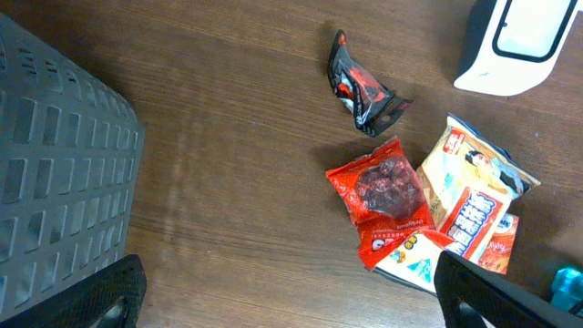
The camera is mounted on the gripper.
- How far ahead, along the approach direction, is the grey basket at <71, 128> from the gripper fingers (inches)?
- Estimated 5.4 in.
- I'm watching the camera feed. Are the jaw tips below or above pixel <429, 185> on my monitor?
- The jaw tips appear below pixel <429, 185> in the 2D image.
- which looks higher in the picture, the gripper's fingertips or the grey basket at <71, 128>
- In the picture, the grey basket at <71, 128> appears higher than the gripper's fingertips.
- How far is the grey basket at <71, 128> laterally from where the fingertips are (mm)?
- It comes to 164 mm left.
